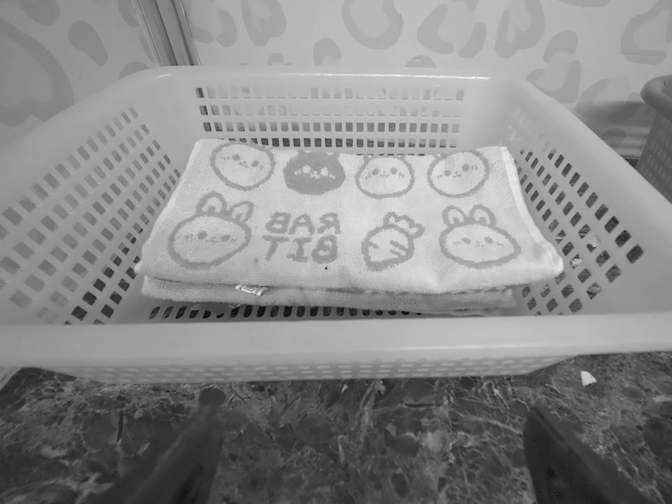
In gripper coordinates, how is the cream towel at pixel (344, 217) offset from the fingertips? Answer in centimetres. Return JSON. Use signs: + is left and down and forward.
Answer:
{"left_cm": 1.5, "down_cm": -0.2, "forward_cm": 15.1}
